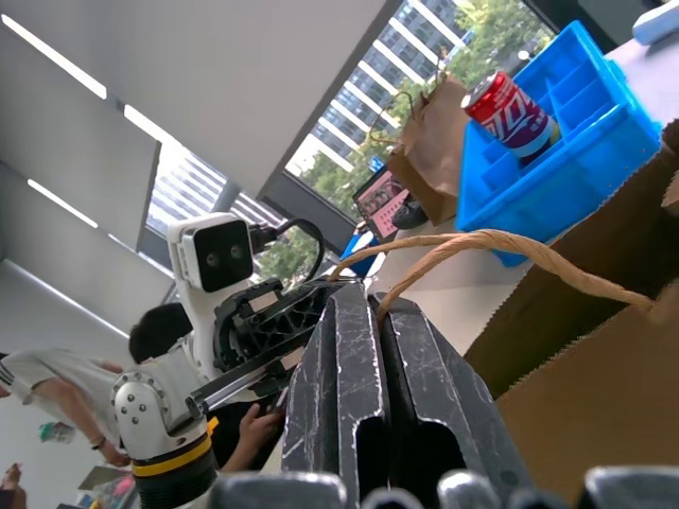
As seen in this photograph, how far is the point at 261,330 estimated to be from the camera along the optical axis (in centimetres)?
22.3

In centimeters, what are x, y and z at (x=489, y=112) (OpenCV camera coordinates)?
(16.8, -15.2, 44.8)

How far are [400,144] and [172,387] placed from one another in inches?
19.36

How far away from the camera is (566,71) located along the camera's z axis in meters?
0.489

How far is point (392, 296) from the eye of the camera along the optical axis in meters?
0.083

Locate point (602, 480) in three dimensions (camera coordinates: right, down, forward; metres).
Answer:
(0.029, 0.025, 0.045)

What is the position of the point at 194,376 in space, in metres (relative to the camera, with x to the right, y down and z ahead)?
(-0.101, 0.089, 0.301)

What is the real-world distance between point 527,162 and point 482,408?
48.8 centimetres

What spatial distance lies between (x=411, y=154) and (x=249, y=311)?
47.6 cm

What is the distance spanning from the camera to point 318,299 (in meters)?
0.219

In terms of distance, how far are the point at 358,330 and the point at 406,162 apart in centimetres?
62.6

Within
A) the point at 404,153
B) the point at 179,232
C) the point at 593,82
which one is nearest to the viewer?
the point at 179,232

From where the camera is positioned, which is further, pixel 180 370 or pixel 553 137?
pixel 553 137

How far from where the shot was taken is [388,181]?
34.80 inches

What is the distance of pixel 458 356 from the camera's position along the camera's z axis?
69mm

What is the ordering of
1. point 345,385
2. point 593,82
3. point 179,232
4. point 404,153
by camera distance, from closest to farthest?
point 345,385 → point 179,232 → point 593,82 → point 404,153

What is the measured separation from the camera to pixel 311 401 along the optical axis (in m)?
0.062

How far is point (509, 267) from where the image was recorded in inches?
17.32

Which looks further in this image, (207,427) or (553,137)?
(553,137)

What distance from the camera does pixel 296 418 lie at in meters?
0.060

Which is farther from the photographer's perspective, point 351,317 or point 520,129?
point 520,129

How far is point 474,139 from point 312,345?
22.47 inches

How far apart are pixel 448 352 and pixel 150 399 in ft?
0.930
